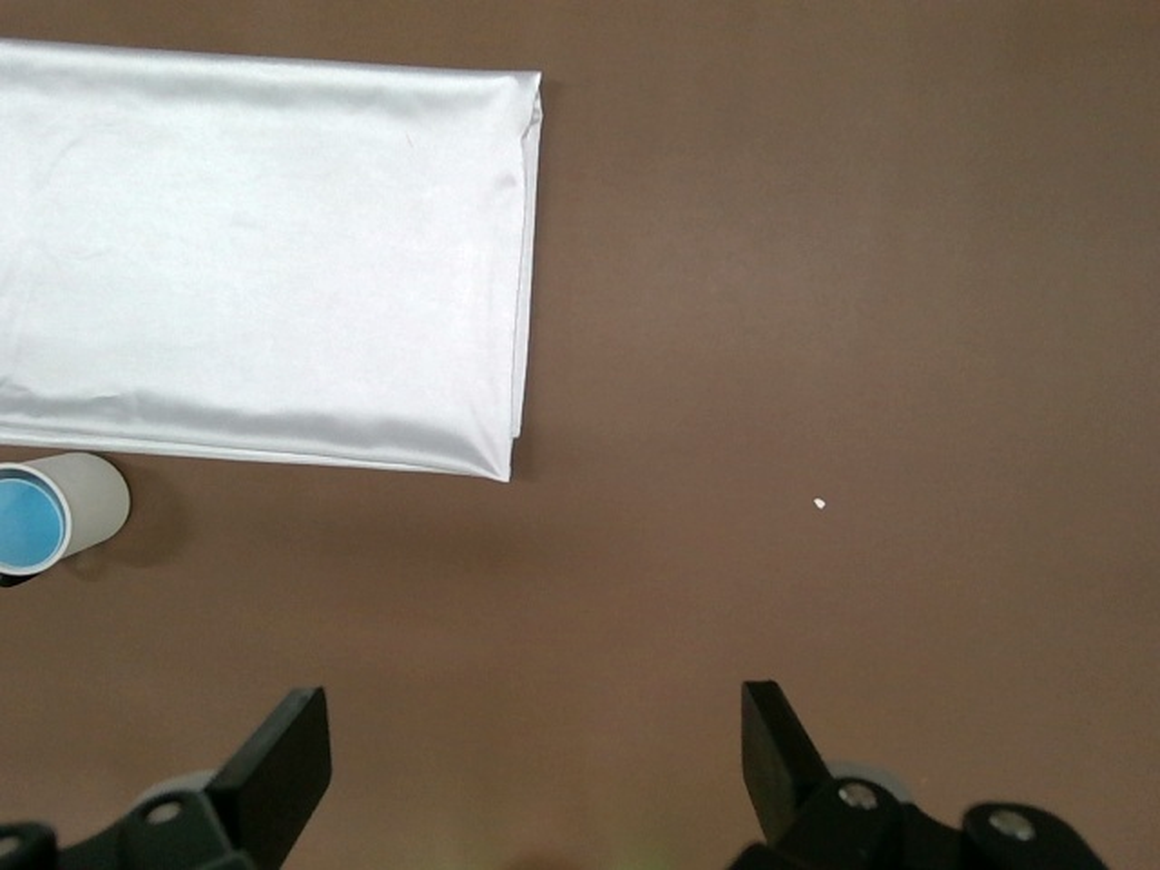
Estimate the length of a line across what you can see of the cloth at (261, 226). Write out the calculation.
Physical span ≈ 34.6 cm
Opposite edges: (247, 458), (272, 60)
Span in pixels = √((272 − 247)² + (458 − 60)²) = 399 px
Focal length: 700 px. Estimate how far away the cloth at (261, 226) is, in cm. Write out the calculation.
Depth = focal length × physical span / span in pixels = 700 × 34.6 / 399 = 60.7 cm
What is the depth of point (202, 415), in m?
0.63
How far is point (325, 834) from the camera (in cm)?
69.9
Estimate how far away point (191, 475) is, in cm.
65.2
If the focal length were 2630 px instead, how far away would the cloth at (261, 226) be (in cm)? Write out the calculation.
Depth = focal length × physical span / span in pixels = 2630 × 34.6 / 399 = 228.1 cm
